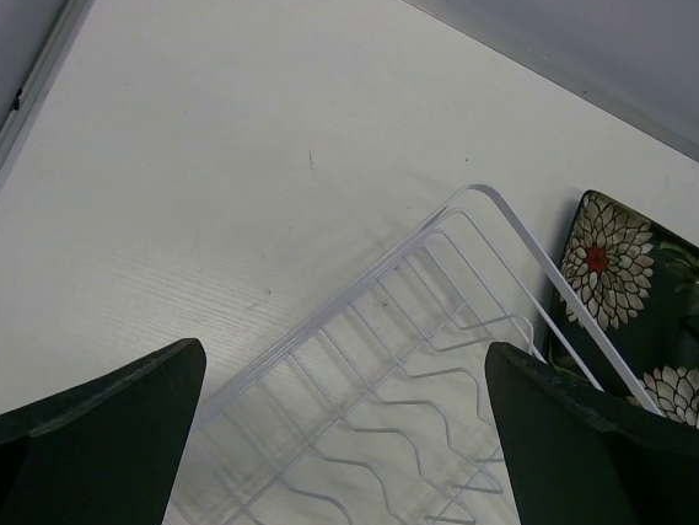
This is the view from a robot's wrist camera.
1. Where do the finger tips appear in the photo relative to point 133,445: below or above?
above
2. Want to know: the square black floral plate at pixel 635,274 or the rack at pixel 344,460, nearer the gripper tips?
the rack
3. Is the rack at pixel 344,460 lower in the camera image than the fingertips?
yes
